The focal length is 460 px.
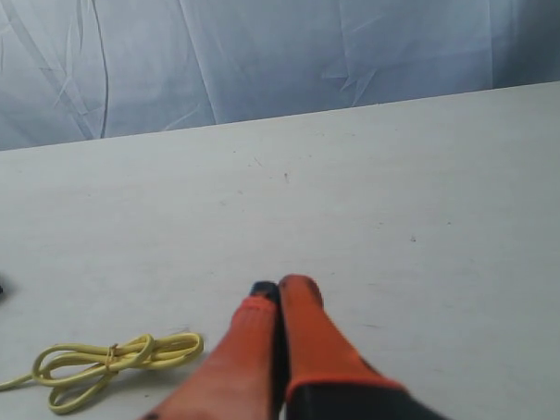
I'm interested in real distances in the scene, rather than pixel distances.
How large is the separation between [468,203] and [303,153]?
21.6 cm

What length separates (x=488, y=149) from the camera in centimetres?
51.3

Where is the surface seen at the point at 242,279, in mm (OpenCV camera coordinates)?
(-33, 62, 406)

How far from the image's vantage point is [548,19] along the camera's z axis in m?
0.665

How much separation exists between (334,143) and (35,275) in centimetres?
37.2

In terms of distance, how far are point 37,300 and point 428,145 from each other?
1.468 feet

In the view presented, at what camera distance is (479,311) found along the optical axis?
33.7 centimetres

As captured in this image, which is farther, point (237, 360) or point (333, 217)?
point (333, 217)

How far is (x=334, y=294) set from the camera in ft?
1.226

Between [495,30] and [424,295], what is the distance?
51.1 centimetres

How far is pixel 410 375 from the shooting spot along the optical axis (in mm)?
305

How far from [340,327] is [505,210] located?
7.82 inches

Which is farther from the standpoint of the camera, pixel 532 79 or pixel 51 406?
pixel 532 79

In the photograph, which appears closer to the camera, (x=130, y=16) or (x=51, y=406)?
(x=51, y=406)

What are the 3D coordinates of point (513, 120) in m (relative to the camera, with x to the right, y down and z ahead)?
(0.282, -0.108, 0.556)

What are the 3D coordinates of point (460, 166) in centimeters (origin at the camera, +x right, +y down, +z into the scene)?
(19.4, -4.8, 49.4)

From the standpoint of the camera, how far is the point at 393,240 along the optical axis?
16.32 inches

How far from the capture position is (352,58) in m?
0.730

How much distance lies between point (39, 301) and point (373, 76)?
576 mm

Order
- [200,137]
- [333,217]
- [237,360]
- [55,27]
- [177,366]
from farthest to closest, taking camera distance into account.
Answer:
[55,27] > [200,137] > [333,217] > [177,366] > [237,360]

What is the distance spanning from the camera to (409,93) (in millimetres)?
753

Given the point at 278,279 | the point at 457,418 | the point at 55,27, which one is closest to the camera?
the point at 457,418

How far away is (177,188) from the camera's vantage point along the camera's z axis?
0.561 metres
